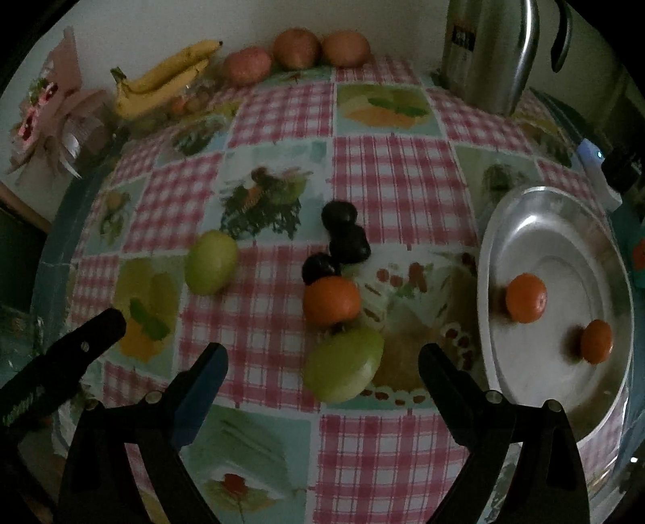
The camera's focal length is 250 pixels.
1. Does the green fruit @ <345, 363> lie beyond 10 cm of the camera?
yes
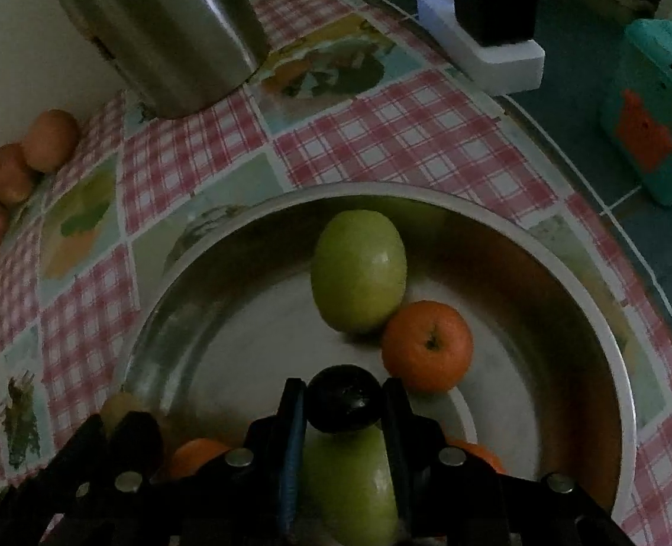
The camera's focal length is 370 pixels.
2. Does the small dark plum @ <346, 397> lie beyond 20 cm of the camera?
no
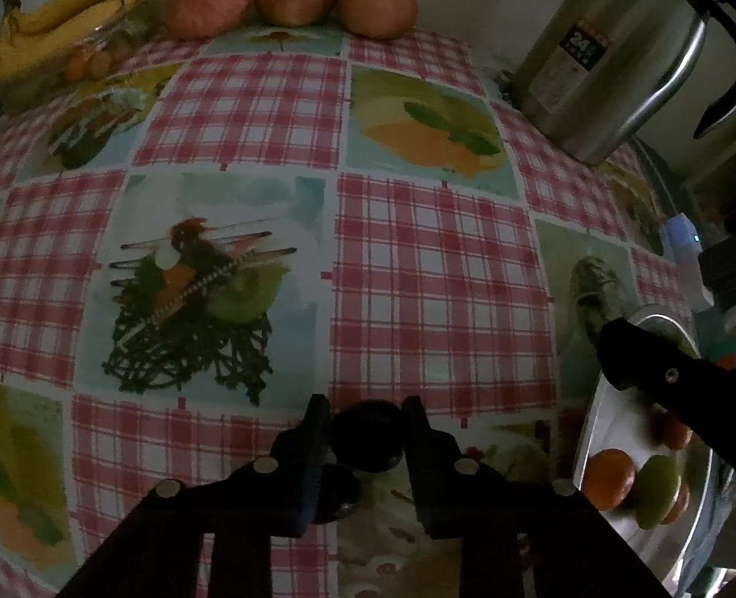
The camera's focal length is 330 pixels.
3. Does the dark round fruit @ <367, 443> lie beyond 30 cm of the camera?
no
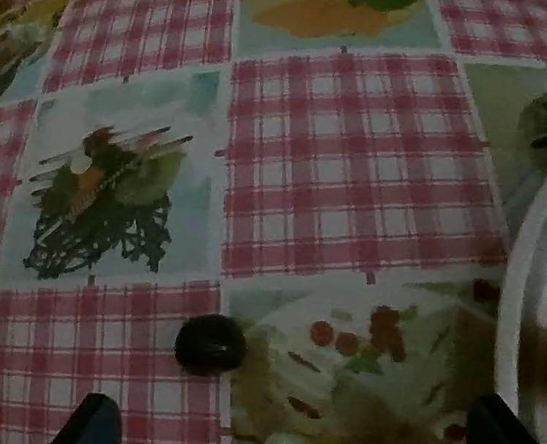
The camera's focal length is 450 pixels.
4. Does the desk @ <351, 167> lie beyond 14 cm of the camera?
yes
